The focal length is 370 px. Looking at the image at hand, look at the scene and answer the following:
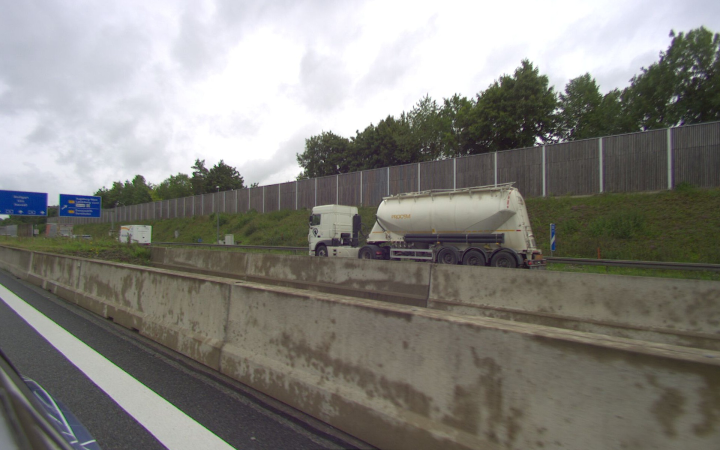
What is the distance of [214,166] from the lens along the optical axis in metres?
70.3

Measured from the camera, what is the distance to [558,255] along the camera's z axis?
14504mm

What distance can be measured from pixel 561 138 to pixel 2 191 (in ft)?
330

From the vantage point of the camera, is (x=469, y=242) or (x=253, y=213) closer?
(x=469, y=242)

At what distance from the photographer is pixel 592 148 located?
28754 mm

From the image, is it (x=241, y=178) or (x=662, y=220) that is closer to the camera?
(x=662, y=220)

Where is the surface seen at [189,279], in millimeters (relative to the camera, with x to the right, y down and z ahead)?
(-5267, 1749, 11945)

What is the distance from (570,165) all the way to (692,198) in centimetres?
807

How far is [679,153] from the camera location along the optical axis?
25424 mm

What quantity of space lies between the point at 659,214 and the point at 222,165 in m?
69.4

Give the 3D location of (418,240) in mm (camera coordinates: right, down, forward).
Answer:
(3223, 842, 18740)

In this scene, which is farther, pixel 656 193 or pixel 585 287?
pixel 656 193

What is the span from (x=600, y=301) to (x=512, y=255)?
36.1 ft

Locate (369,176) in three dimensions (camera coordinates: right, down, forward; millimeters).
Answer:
(1707, -5289, 43516)

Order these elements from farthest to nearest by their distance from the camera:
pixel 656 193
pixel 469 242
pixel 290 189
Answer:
pixel 290 189
pixel 656 193
pixel 469 242

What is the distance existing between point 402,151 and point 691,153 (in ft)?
84.0

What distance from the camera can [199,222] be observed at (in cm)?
6480

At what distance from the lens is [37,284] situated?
10.5 meters

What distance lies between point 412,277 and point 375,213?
1607 cm

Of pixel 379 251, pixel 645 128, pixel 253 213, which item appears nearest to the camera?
pixel 379 251

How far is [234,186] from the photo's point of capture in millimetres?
69906

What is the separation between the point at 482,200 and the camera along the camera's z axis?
16581 mm

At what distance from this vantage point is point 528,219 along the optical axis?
1534cm
